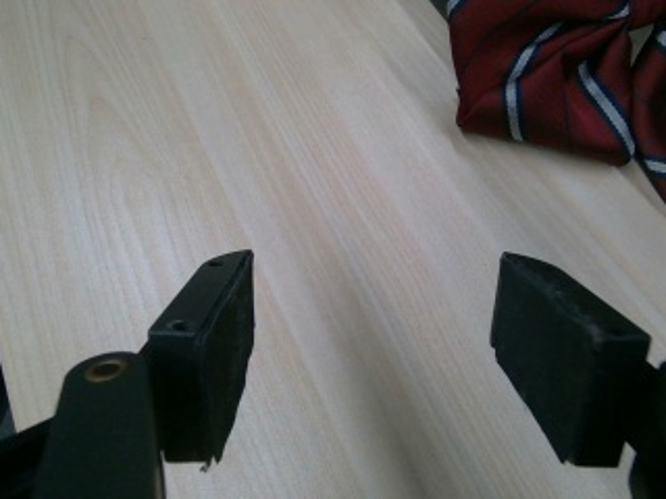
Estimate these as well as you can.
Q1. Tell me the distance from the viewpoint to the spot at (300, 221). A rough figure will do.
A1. Approximately 18 centimetres

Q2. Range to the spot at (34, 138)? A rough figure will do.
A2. Approximately 20 centimetres

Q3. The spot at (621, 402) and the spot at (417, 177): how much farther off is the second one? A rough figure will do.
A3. Approximately 11 centimetres

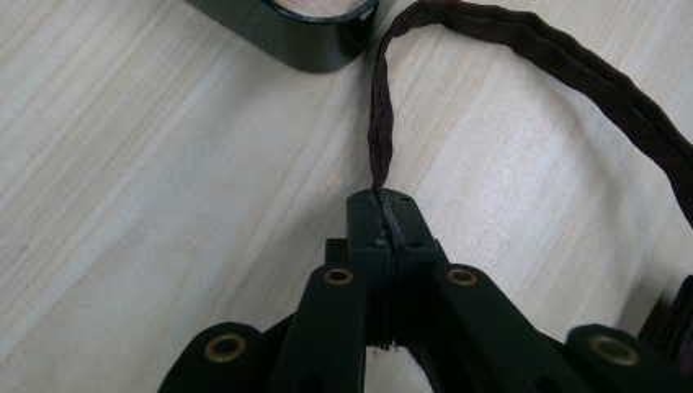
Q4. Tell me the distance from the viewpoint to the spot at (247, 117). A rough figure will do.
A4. Approximately 11 centimetres

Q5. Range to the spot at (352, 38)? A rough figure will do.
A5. Approximately 10 centimetres

